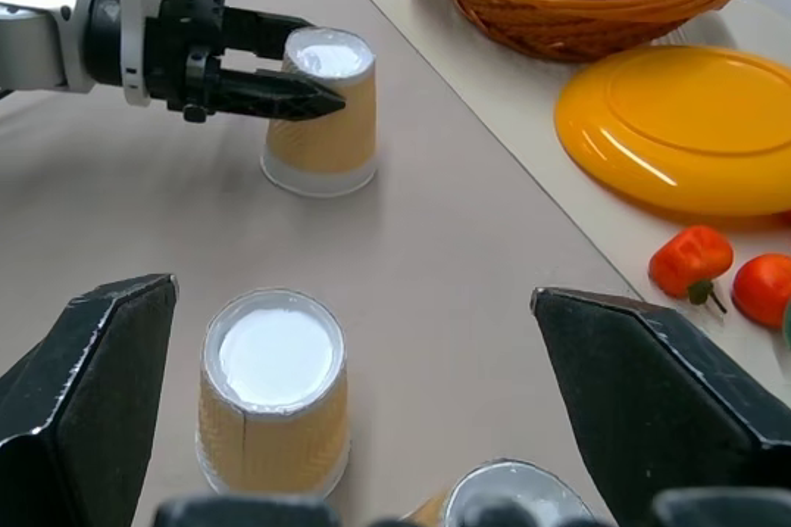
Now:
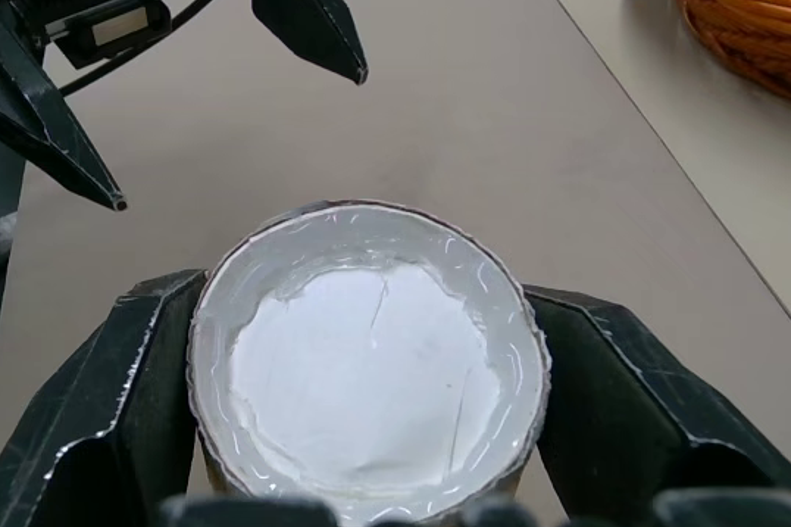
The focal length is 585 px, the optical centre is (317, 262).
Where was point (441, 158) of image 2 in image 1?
hidden
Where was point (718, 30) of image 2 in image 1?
[475, 6]
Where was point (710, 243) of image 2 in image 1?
[488, 150]
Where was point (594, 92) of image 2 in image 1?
[397, 54]
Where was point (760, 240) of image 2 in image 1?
[520, 146]
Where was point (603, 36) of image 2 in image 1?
[399, 16]
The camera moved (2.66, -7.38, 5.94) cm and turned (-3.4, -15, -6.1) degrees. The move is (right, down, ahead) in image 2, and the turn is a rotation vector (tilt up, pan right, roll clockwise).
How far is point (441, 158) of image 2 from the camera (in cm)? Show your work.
Match in image 1: hidden, so can't triangulate
Estimated depth ≈ 35.0 cm
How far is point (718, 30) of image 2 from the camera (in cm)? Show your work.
Match in image 1: (475, 6)
Lens distortion: small
Corrected for the turn = (475, 6) rotated by (3.4, 15, 6.1) degrees = (699, -42)
Shift in y = -42 − 30 = -72 px
Pixels from centre = -42 − 262 = -304 px
Depth = (focal length × move down − pixels from centre × move ahead) ÷ shift = (585 × (-7.38) − (-304) × 5.94) ÷ (-72) = (-4317.3 − (-1805.76)) ÷ (-72) = -2511.54 ÷ (-72) = 34.9 cm
